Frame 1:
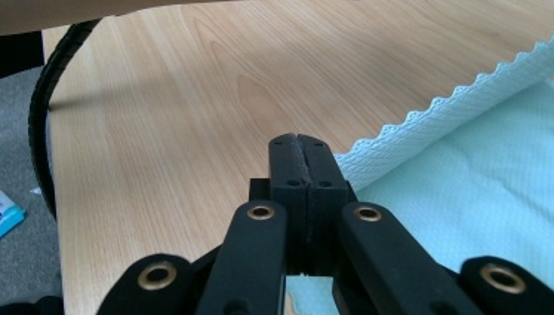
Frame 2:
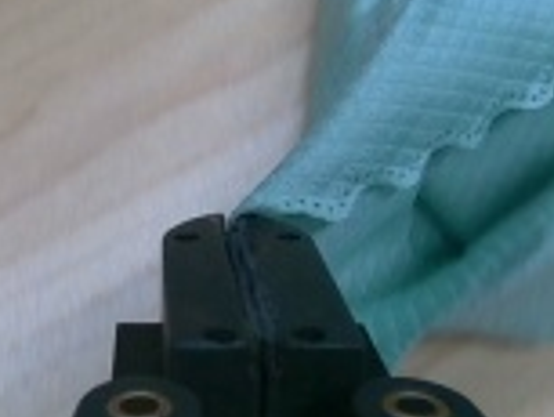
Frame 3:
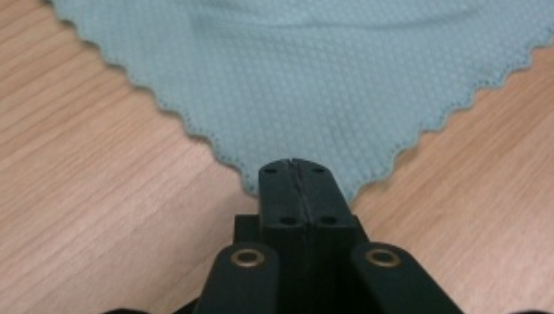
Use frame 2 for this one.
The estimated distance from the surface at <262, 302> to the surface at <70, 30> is 100 mm.
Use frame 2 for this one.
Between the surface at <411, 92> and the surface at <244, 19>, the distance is 51 mm.
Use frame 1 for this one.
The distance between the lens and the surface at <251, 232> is 67 mm.
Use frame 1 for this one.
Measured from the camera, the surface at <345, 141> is 205 mm away.
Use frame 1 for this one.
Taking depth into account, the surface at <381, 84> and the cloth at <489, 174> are 96 mm apart.
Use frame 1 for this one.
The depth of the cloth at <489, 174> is 187 mm.
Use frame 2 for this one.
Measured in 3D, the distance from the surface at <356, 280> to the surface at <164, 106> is 58 mm.
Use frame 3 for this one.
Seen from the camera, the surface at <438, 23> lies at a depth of 149 mm.
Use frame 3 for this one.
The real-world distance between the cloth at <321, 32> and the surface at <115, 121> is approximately 77 mm.
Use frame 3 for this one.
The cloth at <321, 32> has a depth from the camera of 144 mm.
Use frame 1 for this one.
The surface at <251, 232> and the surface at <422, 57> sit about 253 mm from each other.
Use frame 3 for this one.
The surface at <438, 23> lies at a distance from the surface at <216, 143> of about 92 mm.
